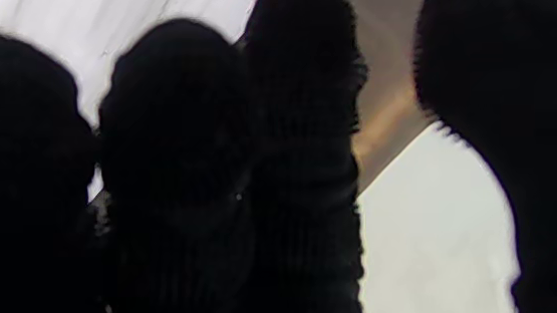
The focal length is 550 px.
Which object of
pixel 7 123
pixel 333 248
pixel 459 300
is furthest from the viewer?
pixel 459 300

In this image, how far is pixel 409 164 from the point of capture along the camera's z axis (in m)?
0.532

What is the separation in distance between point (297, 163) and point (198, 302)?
3.1 centimetres

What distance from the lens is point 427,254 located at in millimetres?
525

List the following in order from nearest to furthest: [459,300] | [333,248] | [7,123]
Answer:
[7,123], [333,248], [459,300]

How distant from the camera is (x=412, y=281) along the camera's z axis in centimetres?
52.2

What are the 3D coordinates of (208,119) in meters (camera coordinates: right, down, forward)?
(-0.009, -0.005, 0.070)

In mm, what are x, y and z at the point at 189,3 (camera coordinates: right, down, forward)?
(-54, -93, 327)

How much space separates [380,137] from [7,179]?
1.589 feet

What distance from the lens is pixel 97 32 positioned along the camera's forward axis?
0.243m

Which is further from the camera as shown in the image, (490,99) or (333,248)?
(333,248)

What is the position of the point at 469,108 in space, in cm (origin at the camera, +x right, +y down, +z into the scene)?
(2.3, -0.6, 7.6)

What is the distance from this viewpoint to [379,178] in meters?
0.530

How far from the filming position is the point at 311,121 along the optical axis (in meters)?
0.096

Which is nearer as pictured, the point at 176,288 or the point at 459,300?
the point at 176,288

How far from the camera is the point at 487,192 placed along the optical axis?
0.532 metres

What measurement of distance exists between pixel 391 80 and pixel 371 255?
0.159 metres

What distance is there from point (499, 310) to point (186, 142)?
1.668 feet

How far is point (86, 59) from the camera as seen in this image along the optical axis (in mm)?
255

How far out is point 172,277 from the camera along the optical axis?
0.075 meters

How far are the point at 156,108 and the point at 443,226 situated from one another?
488 millimetres
